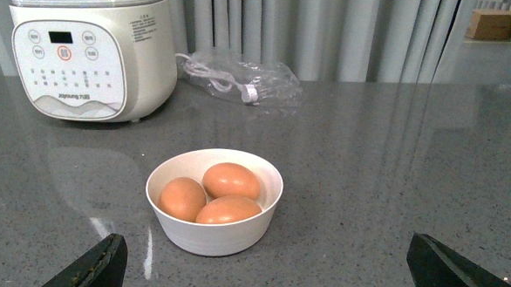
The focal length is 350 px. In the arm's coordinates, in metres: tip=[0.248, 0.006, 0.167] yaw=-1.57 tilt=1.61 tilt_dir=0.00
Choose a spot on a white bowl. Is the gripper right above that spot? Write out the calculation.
White bowl: pixel (215, 235)
Going straight down, the gripper lands: below the picture
Error right in the picture ≈ -0.023 m
Error up in the picture ≈ 0.131 m
Picture right, in the arm's axes = (cos(yaw), sin(yaw)) = (cos(-1.57), sin(-1.57)) = (0.001, -1.000)
Picture up, in the arm's axes = (-sin(yaw), cos(yaw)) = (1.000, 0.001)
Move = error right × picture right + error up × picture up = -0.023 × (0.001, -1.000) + 0.131 × (1.000, 0.001) = (0.131, 0.023) m
New position = tip + move = (0.248, 0.006) + (0.131, 0.023) = (0.379, 0.029) m
Distance to move = √(0.131² + 0.023²) = 0.133 m
Lined up (within 0.02 m)? 0.133 ≥ 0.02, so no
